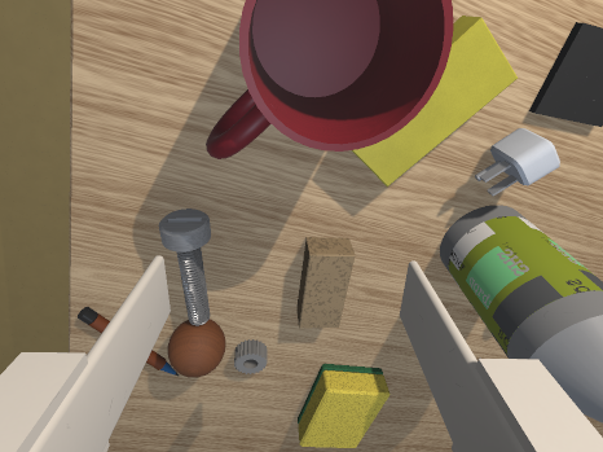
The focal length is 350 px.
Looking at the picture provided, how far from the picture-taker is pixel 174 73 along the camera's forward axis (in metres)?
0.181

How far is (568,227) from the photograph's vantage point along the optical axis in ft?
0.892

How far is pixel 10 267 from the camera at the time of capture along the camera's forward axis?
53.72 inches

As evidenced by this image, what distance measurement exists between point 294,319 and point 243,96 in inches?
7.60

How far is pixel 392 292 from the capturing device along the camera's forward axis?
29.2 cm

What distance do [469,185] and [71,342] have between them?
0.330 m

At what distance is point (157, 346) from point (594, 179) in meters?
0.361

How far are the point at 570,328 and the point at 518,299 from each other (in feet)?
0.090

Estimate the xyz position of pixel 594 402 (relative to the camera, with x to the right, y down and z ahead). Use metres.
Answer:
(0.135, 0.080, 0.168)

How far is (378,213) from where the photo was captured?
9.69 inches

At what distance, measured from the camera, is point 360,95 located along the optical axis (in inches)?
6.72

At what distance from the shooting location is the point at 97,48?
0.560 ft

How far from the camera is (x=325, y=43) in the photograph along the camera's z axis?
0.177 meters

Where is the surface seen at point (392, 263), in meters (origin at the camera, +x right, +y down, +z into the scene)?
(0.071, 0.028, 0.275)
